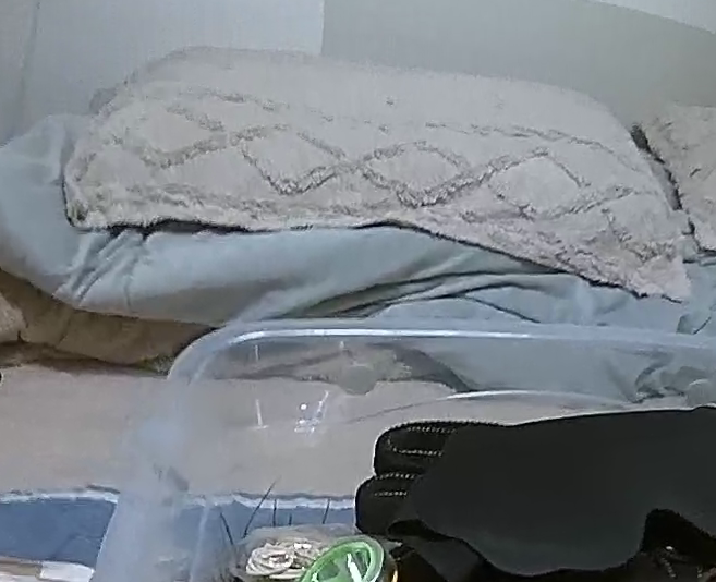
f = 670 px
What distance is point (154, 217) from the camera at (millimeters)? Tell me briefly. Looking through the camera, point (154, 217) is about 655 mm away.
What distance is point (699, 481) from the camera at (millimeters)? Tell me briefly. Looking through the camera, point (699, 481) is about 300 mm away.
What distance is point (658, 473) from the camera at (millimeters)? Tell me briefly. Looking through the camera, point (658, 473) is about 302 mm away.
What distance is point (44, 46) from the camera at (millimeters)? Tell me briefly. Looking through the camera, point (44, 46) is about 966 mm away.
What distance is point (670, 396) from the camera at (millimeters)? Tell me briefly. Looking through the camera, point (670, 396) is about 360 mm away.
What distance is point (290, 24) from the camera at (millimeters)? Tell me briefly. Looking through the camera, point (290, 24) is about 999 mm away.
